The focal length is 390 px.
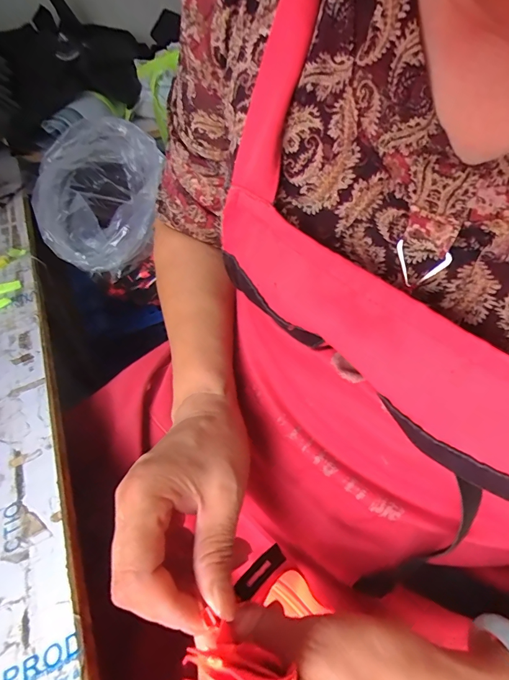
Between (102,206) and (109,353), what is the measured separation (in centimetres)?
28.2

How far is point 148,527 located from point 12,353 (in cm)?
37.8

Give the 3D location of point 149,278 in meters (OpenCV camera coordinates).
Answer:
(-0.198, -0.116, 0.733)

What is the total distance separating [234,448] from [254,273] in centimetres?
10.6

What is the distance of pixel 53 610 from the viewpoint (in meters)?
0.277

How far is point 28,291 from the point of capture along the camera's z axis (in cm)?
56.1

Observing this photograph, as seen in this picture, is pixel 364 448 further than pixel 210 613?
Yes

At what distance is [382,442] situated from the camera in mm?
234

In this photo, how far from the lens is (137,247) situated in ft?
2.142

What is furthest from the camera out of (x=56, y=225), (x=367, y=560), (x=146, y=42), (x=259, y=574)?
(x=146, y=42)

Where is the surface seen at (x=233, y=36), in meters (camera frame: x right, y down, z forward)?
(-0.011, -0.159, 0.203)

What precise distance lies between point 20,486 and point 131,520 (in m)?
0.213

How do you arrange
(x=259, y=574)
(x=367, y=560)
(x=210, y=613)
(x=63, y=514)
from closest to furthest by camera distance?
1. (x=210, y=613)
2. (x=259, y=574)
3. (x=367, y=560)
4. (x=63, y=514)

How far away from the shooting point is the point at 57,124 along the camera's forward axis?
101.4 centimetres

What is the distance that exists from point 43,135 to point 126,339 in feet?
2.142

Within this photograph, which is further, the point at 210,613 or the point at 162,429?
the point at 162,429

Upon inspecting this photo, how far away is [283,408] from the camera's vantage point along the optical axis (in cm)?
26.7

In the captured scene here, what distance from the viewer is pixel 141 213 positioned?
0.632m

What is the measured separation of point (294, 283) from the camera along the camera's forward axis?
193mm

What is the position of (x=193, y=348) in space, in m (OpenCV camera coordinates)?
(-0.047, 0.006, 0.298)

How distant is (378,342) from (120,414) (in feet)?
1.167

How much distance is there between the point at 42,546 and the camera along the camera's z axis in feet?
1.014

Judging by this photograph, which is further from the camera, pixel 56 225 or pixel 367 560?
pixel 56 225
